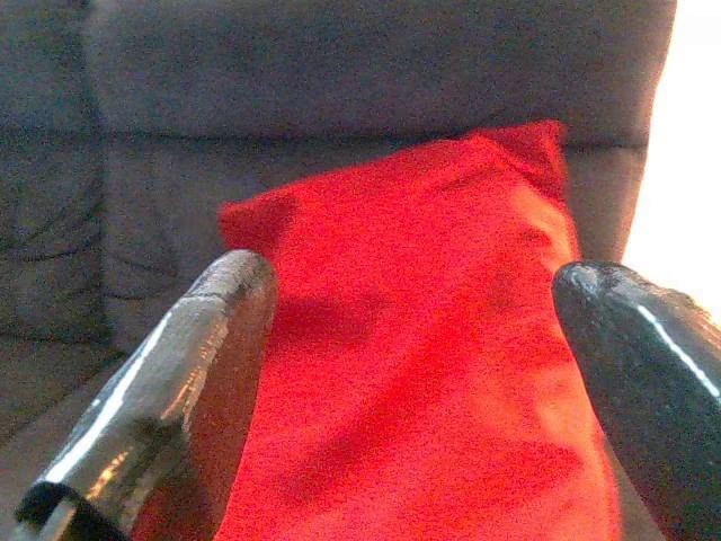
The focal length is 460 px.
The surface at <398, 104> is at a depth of 0.463 metres.
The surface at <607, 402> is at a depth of 0.081 metres.
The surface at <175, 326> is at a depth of 0.067 metres.
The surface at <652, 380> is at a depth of 0.067 metres.
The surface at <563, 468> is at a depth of 0.255 metres.
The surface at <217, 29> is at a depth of 0.491 metres.
